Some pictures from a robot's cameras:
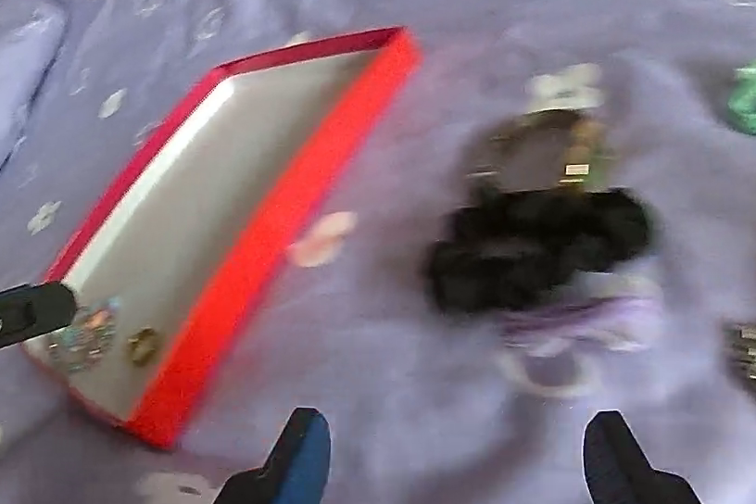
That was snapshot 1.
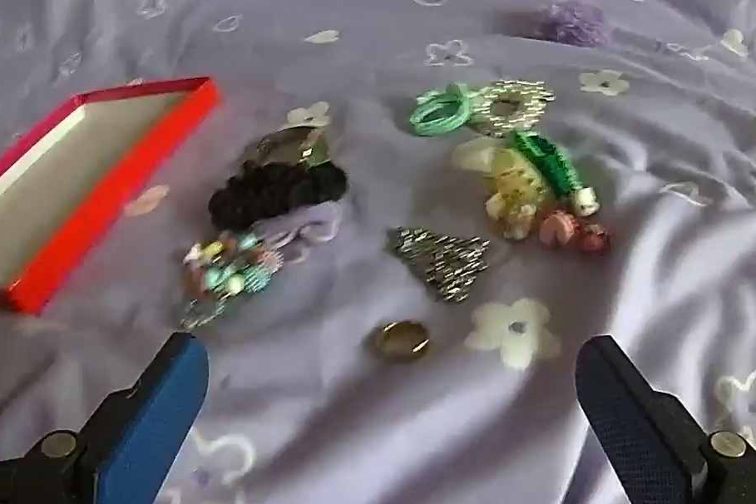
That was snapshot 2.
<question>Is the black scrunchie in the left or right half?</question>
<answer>Left.</answer>
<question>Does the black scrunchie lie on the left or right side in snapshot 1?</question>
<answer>Right.</answer>
